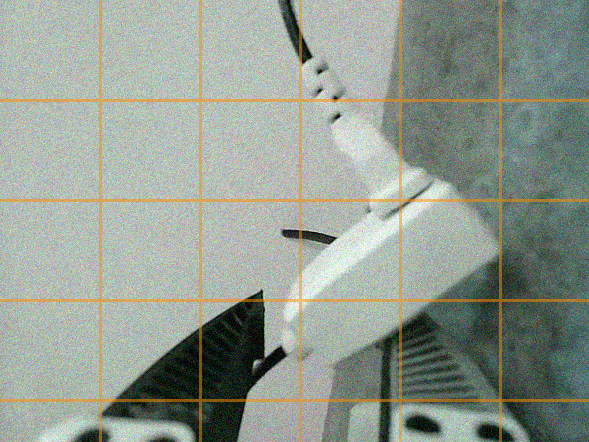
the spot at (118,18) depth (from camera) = 21 cm
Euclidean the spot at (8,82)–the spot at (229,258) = 15 cm
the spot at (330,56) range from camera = 22 cm
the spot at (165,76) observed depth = 22 cm
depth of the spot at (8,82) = 22 cm
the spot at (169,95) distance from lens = 22 cm
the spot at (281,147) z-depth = 23 cm
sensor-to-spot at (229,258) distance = 25 cm
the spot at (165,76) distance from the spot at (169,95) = 1 cm
